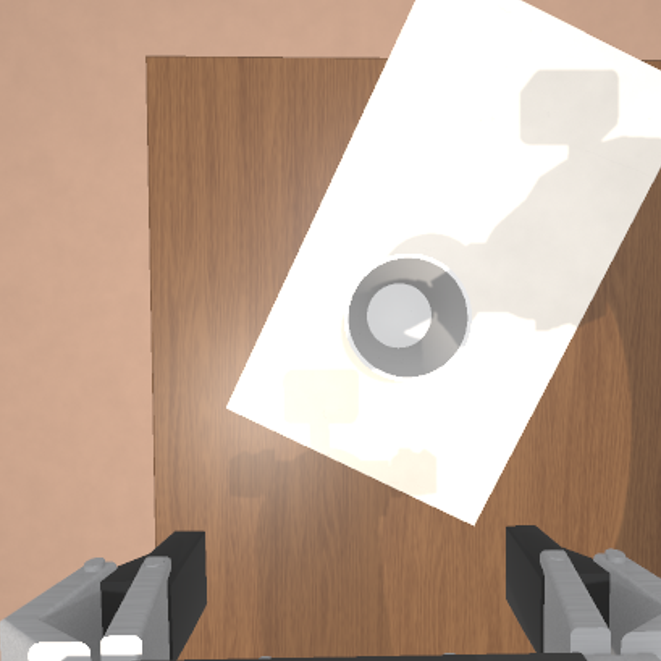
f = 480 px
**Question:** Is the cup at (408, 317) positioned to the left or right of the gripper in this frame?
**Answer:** right

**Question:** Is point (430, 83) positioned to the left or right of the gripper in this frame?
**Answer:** right

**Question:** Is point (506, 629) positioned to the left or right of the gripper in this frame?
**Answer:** right

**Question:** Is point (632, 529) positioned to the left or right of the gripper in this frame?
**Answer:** right

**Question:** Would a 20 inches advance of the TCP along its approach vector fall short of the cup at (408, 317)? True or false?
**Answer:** false

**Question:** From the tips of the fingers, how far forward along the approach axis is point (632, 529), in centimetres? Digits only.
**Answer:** 27.6

